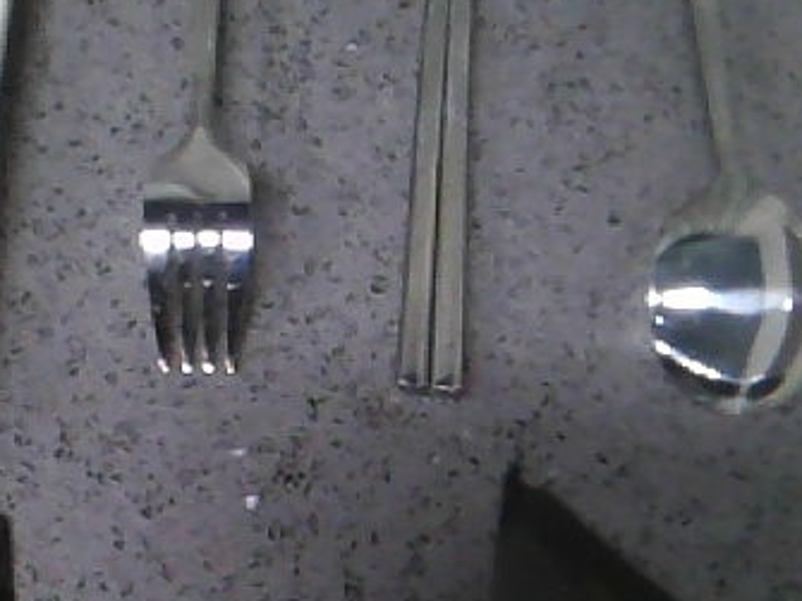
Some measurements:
**Put a dot at the midpoint of the spoon at 733,298 and the fork at 197,197: is the spoon at 733,298 to the dot's left or right?**
right

**After a horizontal mirror of the image, is the spoon at 733,298 found to the left or right of the fork at 197,197?**
left

